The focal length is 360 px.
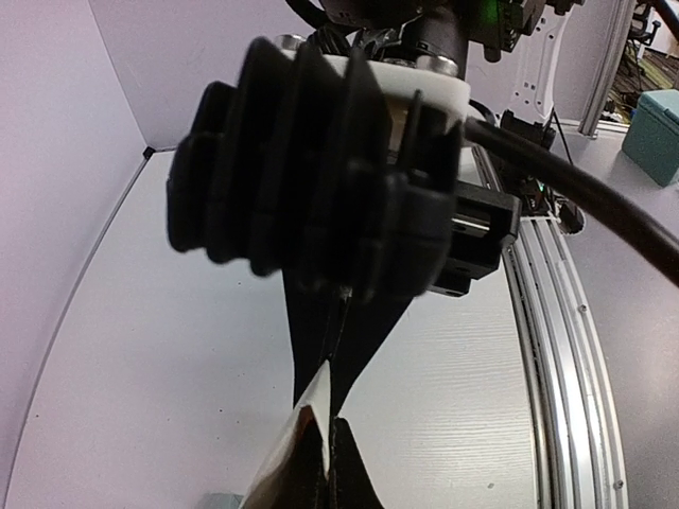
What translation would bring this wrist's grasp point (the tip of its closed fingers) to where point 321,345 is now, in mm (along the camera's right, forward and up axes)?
(-2, 21, 21)

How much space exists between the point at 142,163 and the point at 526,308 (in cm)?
82.8

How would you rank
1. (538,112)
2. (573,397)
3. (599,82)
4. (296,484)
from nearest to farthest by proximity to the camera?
(296,484)
(573,397)
(538,112)
(599,82)

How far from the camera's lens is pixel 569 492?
273mm

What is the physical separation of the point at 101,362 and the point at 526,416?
0.580 metres

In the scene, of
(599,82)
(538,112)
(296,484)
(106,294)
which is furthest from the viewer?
(599,82)

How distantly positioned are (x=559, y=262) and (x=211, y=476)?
0.551 meters

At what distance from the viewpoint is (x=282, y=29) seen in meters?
0.571

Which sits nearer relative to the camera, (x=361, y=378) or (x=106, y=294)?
(x=361, y=378)

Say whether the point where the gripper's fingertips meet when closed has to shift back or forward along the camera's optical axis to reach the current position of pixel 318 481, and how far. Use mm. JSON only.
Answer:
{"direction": "back", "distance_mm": 30}

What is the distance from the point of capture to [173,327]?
18.70 inches

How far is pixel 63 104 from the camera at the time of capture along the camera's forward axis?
498 millimetres

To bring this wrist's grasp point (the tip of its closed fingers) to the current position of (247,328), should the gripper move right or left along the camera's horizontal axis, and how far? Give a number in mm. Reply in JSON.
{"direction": "left", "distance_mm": 109}

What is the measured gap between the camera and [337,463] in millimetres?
69

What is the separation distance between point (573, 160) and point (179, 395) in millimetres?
812

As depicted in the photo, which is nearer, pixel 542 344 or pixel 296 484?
pixel 296 484

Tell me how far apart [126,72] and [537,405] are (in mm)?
939

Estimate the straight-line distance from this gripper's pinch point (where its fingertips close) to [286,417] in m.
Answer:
0.329

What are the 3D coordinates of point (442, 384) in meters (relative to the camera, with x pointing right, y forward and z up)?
(0.134, 0.393, -0.161)

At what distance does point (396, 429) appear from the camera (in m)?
0.364

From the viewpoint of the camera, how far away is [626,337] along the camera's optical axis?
0.376 meters

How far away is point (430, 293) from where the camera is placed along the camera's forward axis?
473mm

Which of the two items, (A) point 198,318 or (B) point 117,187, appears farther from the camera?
(B) point 117,187

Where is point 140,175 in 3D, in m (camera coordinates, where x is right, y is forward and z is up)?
(-0.424, 0.723, 0.163)

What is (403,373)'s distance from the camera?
0.407 m

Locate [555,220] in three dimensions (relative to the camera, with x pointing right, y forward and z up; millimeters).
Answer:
(375, 518, 47)

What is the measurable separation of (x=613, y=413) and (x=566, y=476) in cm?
10.6
